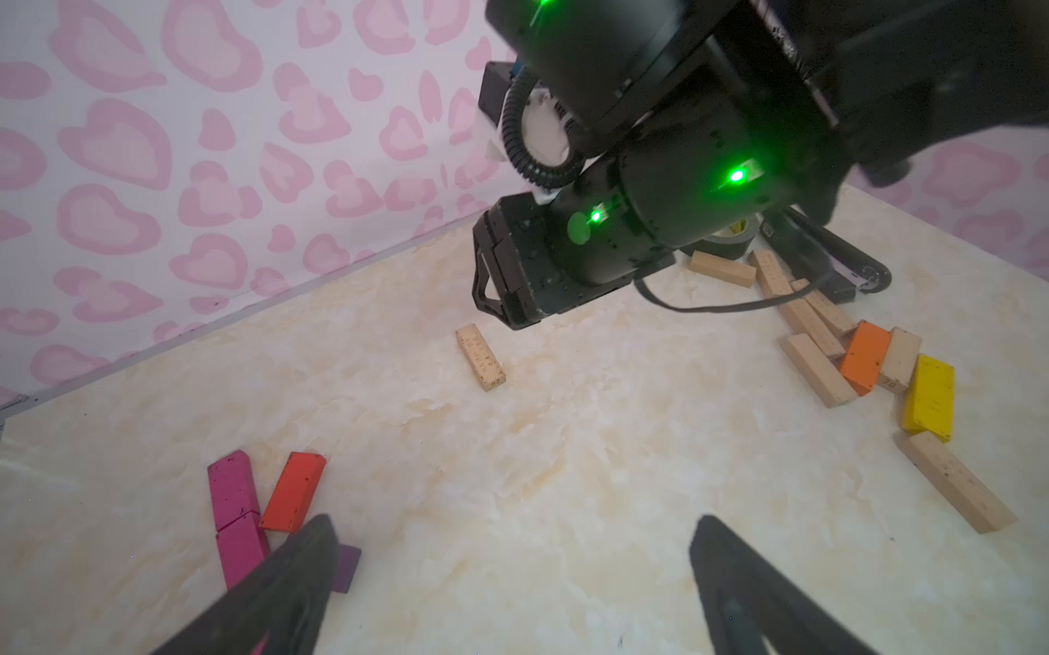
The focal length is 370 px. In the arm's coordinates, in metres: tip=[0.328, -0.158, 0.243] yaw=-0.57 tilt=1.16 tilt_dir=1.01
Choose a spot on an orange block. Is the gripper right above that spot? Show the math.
Orange block: at (300, 476)
Where the gripper would land: (521, 608)
Gap right in the image ~ -0.196 m
Gap up in the image ~ 0.091 m
Image right, in the arm's axes = (cos(yaw), sin(yaw)) = (cos(-0.57), sin(-0.57)) = (0.842, -0.540)
Image up, in the arm's axes = (-sin(yaw), cos(yaw)) = (0.540, 0.842)
Move = gap right * image right + gap up * image up = -0.196 * (0.842, -0.540) + 0.091 * (0.540, 0.842) = (-0.116, 0.182) m
Goal = tip + move = (0.328, -0.158) + (-0.116, 0.182) = (0.212, 0.024) m
Distance to move = sqrt((-0.116)**2 + 0.182**2) = 0.216 m
Lined up (within 0.02 m)? 0.216 >= 0.02, so no
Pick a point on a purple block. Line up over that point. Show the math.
Purple block: at (231, 481)
Where the gripper would land: (521, 608)
Gap right in the image ~ -0.257 m
Gap up in the image ~ 0.088 m
Image right, in the arm's axes = (cos(yaw), sin(yaw)) = (cos(-0.57), sin(-0.57)) = (0.842, -0.540)
Image up, in the arm's axes = (-sin(yaw), cos(yaw)) = (0.540, 0.842)
Move = gap right * image right + gap up * image up = -0.257 * (0.842, -0.540) + 0.088 * (0.540, 0.842) = (-0.169, 0.213) m
Goal = tip + move = (0.328, -0.158) + (-0.169, 0.213) = (0.159, 0.055) m
Distance to move = sqrt((-0.169)**2 + 0.213**2) = 0.272 m
Lined up before the move (within 0.02 m)? 0.272 >= 0.02, so no
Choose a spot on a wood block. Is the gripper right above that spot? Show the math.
Wood block: at (814, 364)
Where the gripper would land: (521, 608)
Gap right in the image ~ 0.304 m
Gap up in the image ~ 0.187 m
Image right, in the arm's axes = (cos(yaw), sin(yaw)) = (cos(-0.57), sin(-0.57)) = (0.842, -0.540)
Image up, in the arm's axes = (-sin(yaw), cos(yaw)) = (0.540, 0.842)
Move = gap right * image right + gap up * image up = 0.304 * (0.842, -0.540) + 0.187 * (0.540, 0.842) = (0.357, -0.007) m
Goal = tip + move = (0.328, -0.158) + (0.357, -0.007) = (0.685, -0.165) m
Distance to move = sqrt(0.357**2 + (-0.007)**2) = 0.357 m
Lined up (within 0.02 m)? 0.357 >= 0.02, so no
